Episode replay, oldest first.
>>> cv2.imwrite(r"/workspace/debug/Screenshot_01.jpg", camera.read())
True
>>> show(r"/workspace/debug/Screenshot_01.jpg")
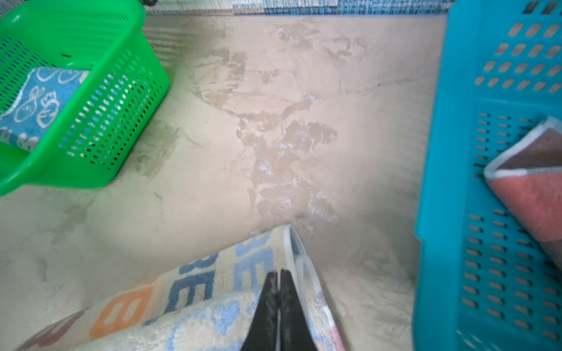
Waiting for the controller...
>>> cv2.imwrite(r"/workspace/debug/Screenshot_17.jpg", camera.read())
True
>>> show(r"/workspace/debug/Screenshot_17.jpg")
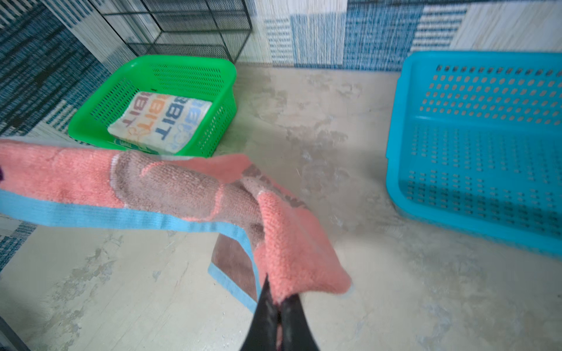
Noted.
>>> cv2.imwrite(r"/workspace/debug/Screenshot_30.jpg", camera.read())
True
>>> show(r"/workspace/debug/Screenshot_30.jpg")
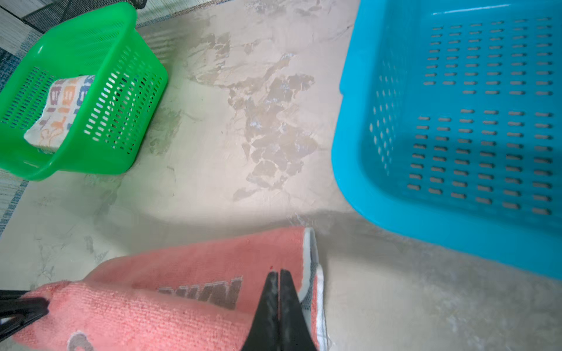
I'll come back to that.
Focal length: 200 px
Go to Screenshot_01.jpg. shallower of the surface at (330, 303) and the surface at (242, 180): the surface at (330, 303)
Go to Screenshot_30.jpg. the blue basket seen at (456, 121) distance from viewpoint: 17.2 centimetres
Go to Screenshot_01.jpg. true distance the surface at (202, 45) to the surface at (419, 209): 39.2 centimetres
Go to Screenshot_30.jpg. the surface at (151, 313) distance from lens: 13.8 centimetres
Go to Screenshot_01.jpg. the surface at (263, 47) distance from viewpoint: 30.6 centimetres
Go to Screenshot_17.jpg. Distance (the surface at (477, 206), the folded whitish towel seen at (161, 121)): 61.1 centimetres
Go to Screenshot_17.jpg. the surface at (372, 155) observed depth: 36.5 centimetres
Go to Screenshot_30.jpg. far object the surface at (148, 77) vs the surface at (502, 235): the surface at (148, 77)
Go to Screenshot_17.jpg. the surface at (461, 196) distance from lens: 30.0 centimetres
